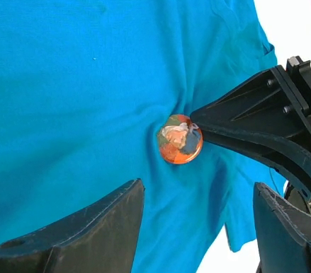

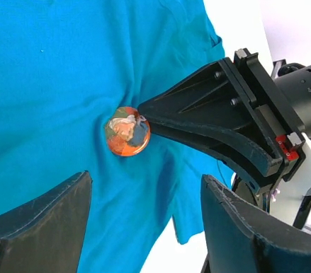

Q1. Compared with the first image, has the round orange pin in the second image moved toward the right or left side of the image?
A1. left

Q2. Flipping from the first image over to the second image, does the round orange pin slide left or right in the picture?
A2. left

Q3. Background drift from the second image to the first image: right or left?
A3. right

